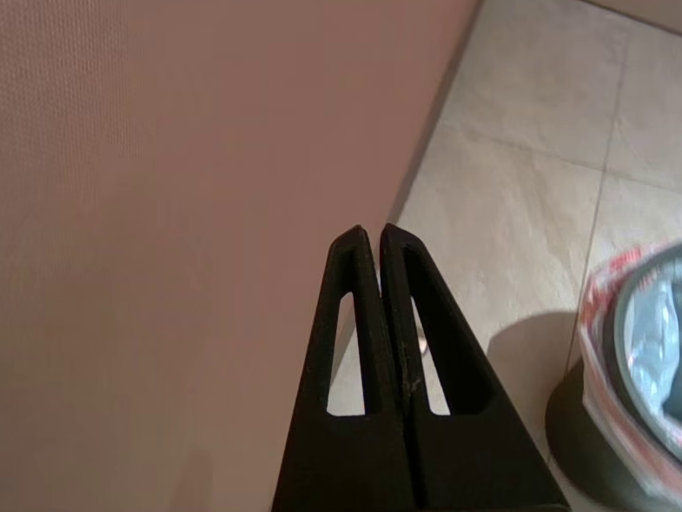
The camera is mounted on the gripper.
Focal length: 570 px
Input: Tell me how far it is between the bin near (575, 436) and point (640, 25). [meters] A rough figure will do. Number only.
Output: 1.02
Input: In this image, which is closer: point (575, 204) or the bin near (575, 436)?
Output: bin near (575, 436)
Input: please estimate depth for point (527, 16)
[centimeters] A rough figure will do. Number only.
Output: 126
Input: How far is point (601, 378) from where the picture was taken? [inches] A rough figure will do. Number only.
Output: 20
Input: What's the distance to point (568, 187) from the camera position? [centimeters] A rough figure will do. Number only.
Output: 99
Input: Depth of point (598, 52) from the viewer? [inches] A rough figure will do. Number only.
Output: 47
